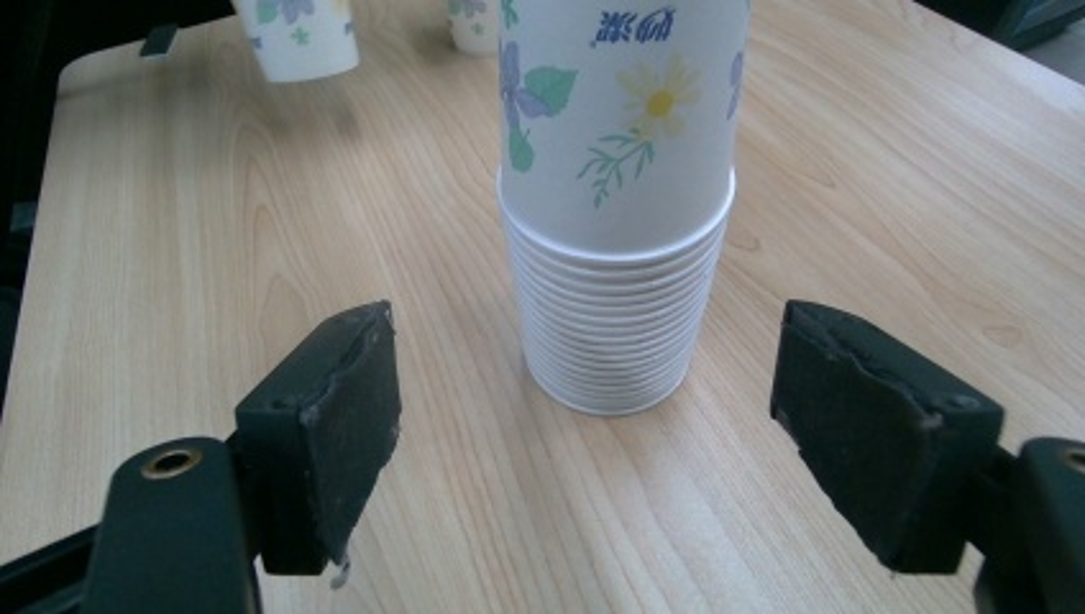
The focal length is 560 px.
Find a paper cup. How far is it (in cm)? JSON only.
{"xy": [300, 31], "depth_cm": 28.8}
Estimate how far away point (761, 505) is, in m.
0.200
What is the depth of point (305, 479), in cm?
6.7
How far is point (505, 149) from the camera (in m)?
0.151
